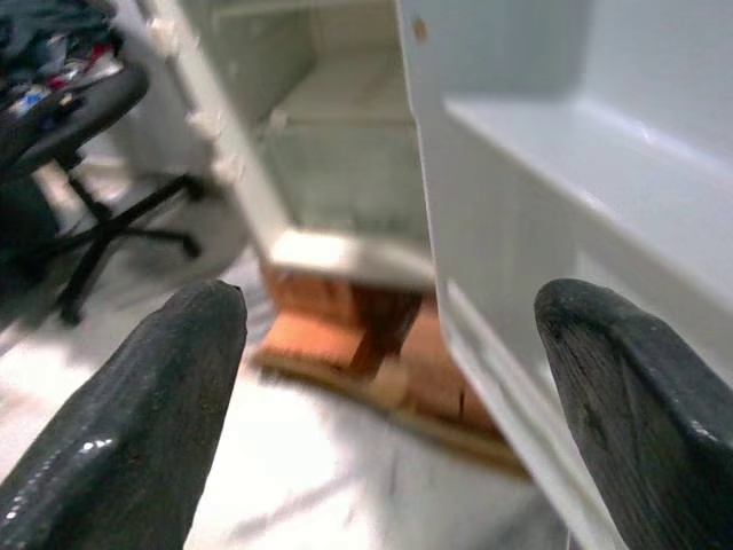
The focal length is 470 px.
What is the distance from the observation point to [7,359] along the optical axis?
117.0 centimetres

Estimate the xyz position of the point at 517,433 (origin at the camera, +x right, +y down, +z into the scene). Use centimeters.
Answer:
(16.7, 17.7, 49.9)

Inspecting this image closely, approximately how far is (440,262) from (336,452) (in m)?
0.48

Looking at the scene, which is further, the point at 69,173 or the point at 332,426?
the point at 69,173

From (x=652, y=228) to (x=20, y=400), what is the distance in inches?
50.66

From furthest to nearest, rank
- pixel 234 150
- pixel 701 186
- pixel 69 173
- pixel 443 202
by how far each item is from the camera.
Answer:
pixel 69 173 > pixel 234 150 > pixel 443 202 > pixel 701 186

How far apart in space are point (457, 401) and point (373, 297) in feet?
0.91

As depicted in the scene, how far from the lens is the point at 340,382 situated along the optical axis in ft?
2.87

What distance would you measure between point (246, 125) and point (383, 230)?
0.29 meters

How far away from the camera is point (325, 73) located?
822 mm

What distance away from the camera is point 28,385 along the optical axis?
1084 millimetres

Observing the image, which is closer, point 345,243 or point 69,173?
point 345,243

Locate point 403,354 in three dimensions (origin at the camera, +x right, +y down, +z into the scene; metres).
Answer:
(0.064, 0.135, 0.743)

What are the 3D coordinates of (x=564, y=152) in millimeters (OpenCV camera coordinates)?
(127, -75, 290)

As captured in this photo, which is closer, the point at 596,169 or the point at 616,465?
the point at 616,465

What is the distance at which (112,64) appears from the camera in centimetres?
108.8

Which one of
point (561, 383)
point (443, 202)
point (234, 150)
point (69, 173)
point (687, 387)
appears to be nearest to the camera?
point (687, 387)

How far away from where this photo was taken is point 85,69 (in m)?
1.05

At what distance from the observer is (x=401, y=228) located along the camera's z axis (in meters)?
0.82

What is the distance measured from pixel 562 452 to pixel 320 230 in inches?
22.88

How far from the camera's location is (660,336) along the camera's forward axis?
0.224ft

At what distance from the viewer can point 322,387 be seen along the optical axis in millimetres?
927

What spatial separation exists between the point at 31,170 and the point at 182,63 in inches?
22.20
